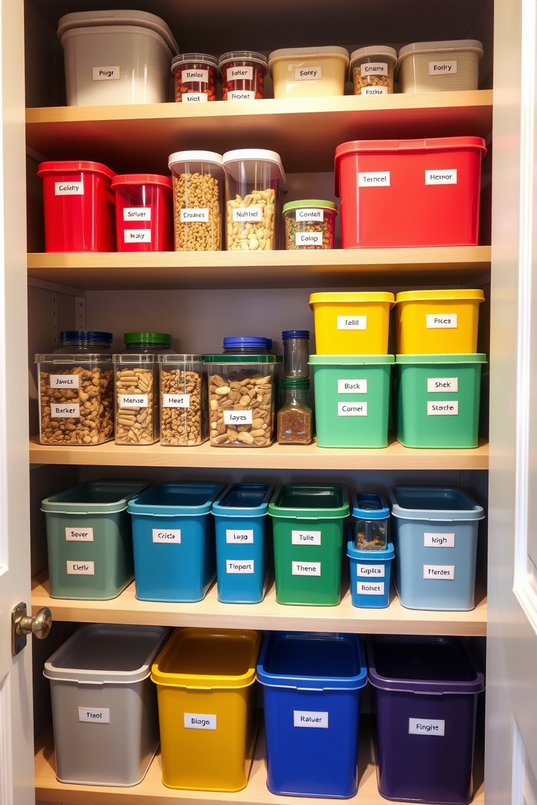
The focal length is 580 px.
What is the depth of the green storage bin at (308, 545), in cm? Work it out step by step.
Edge pixels: (308, 485), (308, 605)
Physical size: about 30.0 cm
Size in pixels = 605 - 485 = 120 px
Depth = focal length * physical size / size in pixels = 580 * 30.0 / 120 = 145.0 cm
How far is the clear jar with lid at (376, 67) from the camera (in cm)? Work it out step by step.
Edge pixels: (372, 45), (372, 95)
Physical size: about 12.1 cm
Size in pixels = 95 - 45 = 50 px
Depth = focal length * physical size / size in pixels = 580 * 12.1 / 50 = 140.4 cm
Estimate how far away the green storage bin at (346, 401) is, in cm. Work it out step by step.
Edge pixels: (351, 355), (351, 448)
Physical size: about 22.8 cm
Size in pixels = 448 - 355 = 93 px
Depth = focal length * physical size / size in pixels = 580 * 22.8 / 93 = 142.2 cm
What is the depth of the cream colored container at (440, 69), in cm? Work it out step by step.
Edge pixels: (397, 59), (483, 54)
Physical size: about 20.5 cm
Size in pixels = sqrt((483 - 397)^2 + (59 - 54)^2) = 86 px
Depth = focal length * physical size / size in pixels = 580 * 20.5 / 86 = 138.3 cm
